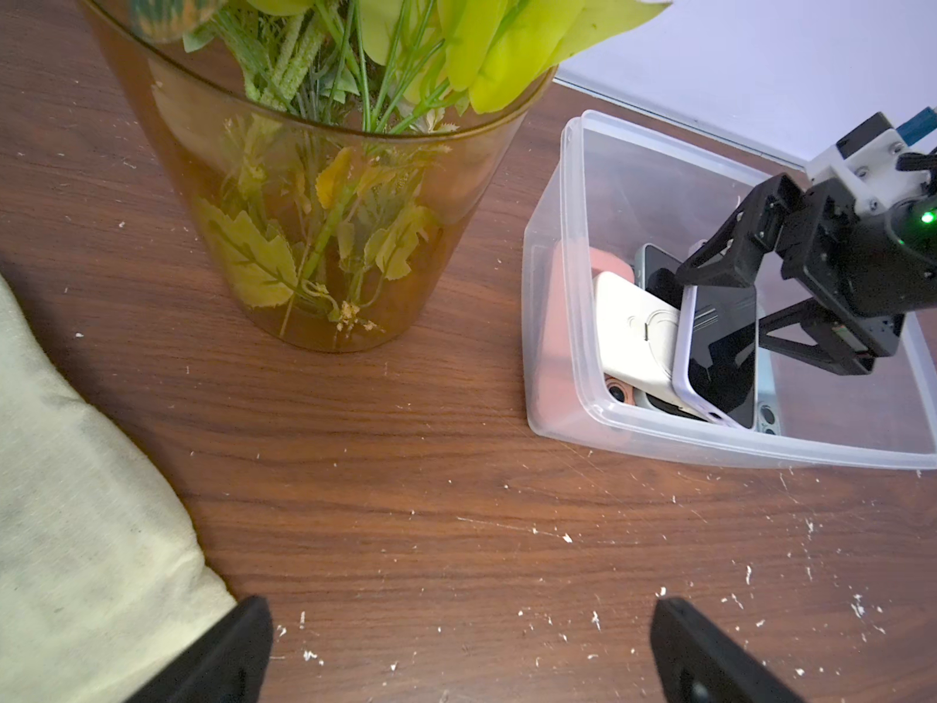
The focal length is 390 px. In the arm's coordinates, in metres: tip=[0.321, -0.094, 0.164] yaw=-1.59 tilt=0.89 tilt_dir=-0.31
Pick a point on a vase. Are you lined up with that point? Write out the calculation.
Vase: at (320, 214)
Spot straight below the gripper: (371, 565)
Offset right in the image ≈ -0.043 m
Offset up in the image ≈ 0.112 m
Image right, in the arm's axes = (cos(yaw), sin(yaw)) = (cos(-1.59), sin(-1.59)) = (-0.019, -1.000)
Image up, in the arm's axes = (-sin(yaw), cos(yaw)) = (1.000, -0.019)
Move = offset right × image right + offset up × image up = -0.043 × (-0.019, -1.000) + 0.112 × (1.000, -0.019) = (0.113, 0.041) m
New position = tip + move = (0.321, -0.094) + (0.113, 0.041) = (0.434, -0.053) m
Length of the move = √(0.113² + 0.041²) = 0.120 m
Lined up (within 0.02 m)? 0.120 ≥ 0.02, so no
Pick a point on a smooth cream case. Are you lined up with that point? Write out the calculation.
Smooth cream case: at (636, 335)
Spot straight below the gripper: (371, 565)
Offset right in the image ≈ 0.179 m
Offset up in the image ≈ 0.143 m
Image right, in the arm's axes = (cos(yaw), sin(yaw)) = (cos(-1.59), sin(-1.59)) = (-0.019, -1.000)
Image up, in the arm's axes = (-sin(yaw), cos(yaw)) = (1.000, -0.019)
Move = offset right × image right + offset up × image up = 0.179 × (-0.019, -1.000) + 0.143 × (1.000, -0.019) = (0.140, -0.182) m
New position = tip + move = (0.321, -0.094) + (0.140, -0.182) = (0.461, -0.276) m
Length of the move = √(0.140² + (-0.182)²) = 0.230 m
Lined up (within 0.02 m)? 0.230 ≥ 0.02, so no
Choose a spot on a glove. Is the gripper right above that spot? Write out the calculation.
Glove: at (14, 486)
Spot straight below the gripper: (371, 565)
Offset right in the image ≈ -0.169 m
Offset up in the image ≈ 0.036 m
Image right, in the arm's axes = (cos(yaw), sin(yaw)) = (cos(-1.59), sin(-1.59)) = (-0.019, -1.000)
Image up, in the arm's axes = (-sin(yaw), cos(yaw)) = (1.000, -0.019)
Move = offset right × image right + offset up × image up = -0.169 × (-0.019, -1.000) + 0.036 × (1.000, -0.019) = (0.039, 0.168) m
New position = tip + move = (0.321, -0.094) + (0.039, 0.168) = (0.360, 0.074) m
Length of the move = √(0.039² + 0.168²) = 0.172 m
Lined up (within 0.02 m)? 0.172 ≥ 0.02, so no
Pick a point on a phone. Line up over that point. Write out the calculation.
Phone: at (724, 359)
Spot straight below the gripper: (371, 565)
Offset right in the image ≈ 0.260 m
Offset up in the image ≈ 0.135 m
Image right, in the arm's axes = (cos(yaw), sin(yaw)) = (cos(-1.59), sin(-1.59)) = (-0.019, -1.000)
Image up, in the arm's axes = (-sin(yaw), cos(yaw)) = (1.000, -0.019)
Move = offset right × image right + offset up × image up = 0.260 × (-0.019, -1.000) + 0.135 × (1.000, -0.019) = (0.130, -0.263) m
New position = tip + move = (0.321, -0.094) + (0.130, -0.263) = (0.451, -0.357) m
Length of the move = √(0.130² + (-0.263)²) = 0.293 m
Lined up before moving (within 0.02 m)? 0.293 ≥ 0.02, so no
